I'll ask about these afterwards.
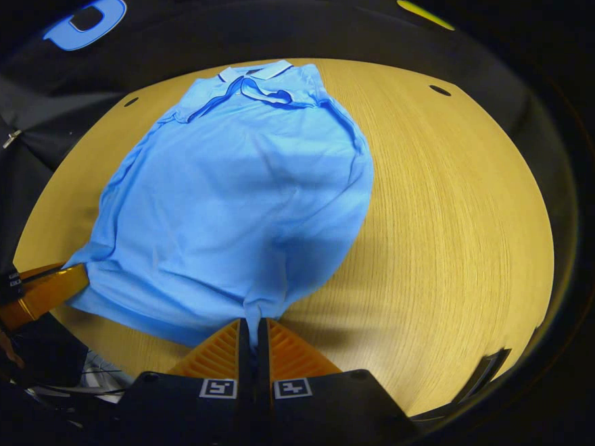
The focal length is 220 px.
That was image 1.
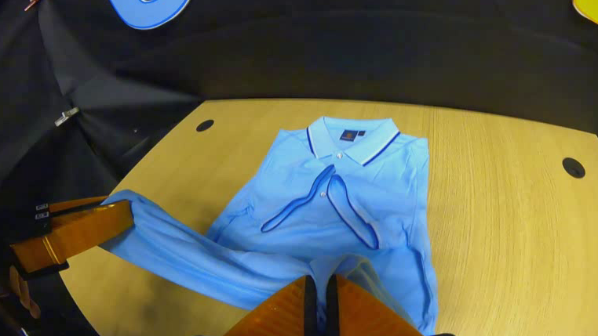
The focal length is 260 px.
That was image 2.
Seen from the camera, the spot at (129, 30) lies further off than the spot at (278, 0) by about 113 millimetres.
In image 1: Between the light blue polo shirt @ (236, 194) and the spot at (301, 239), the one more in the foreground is the spot at (301, 239).
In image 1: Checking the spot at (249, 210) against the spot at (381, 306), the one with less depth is the spot at (381, 306).
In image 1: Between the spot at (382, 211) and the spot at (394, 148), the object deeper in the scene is the spot at (394, 148).
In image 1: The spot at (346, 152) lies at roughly 225 millimetres from the camera.
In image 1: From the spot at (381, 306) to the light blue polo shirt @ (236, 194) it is 176 millimetres.
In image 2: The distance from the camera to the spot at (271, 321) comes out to 89 millimetres.
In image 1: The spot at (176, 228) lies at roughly 187 millimetres from the camera.
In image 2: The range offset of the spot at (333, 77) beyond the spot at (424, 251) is 237 millimetres.
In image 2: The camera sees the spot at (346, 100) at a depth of 562 millimetres.
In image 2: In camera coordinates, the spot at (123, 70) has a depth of 635 millimetres.
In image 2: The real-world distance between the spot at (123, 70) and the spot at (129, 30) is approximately 237 millimetres.
